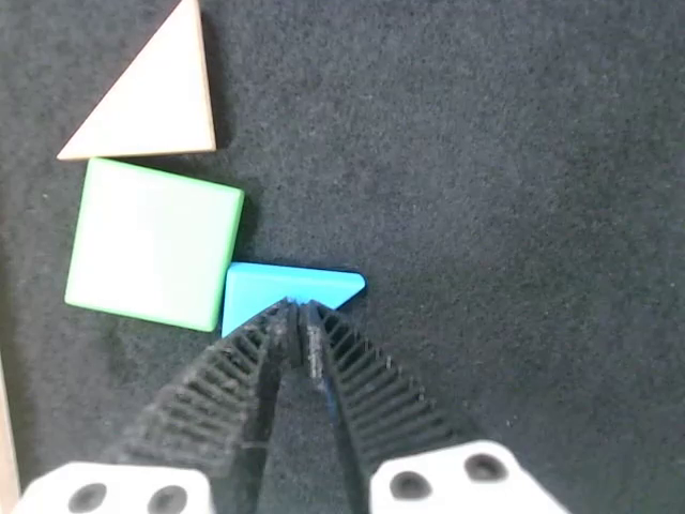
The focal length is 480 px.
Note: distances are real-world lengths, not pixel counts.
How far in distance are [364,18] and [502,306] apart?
3.24 inches

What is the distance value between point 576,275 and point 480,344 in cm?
3.2

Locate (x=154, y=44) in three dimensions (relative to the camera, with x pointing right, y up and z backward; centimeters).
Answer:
(-4.6, 5.0, -11.3)

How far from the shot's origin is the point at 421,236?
127 millimetres

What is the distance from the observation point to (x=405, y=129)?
12.3cm

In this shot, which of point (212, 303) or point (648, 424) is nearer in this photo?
point (212, 303)

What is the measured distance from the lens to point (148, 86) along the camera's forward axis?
0.114 m

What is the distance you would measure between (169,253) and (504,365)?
0.305 feet

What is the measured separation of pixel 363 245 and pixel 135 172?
58 millimetres

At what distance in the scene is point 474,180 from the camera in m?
0.126

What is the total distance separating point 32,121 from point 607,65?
14.4cm

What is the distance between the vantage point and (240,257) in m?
0.125

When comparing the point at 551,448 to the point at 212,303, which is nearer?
the point at 212,303

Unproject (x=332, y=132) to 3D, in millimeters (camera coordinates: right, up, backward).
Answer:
(-5, 32, -122)

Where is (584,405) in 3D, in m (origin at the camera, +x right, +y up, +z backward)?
(0.065, -0.042, -0.137)

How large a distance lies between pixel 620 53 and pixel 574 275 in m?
0.058

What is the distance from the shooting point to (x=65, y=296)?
12.5cm

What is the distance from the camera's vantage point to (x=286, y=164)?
0.402 ft

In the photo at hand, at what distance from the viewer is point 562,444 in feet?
0.454

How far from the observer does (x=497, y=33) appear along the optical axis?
12.1cm
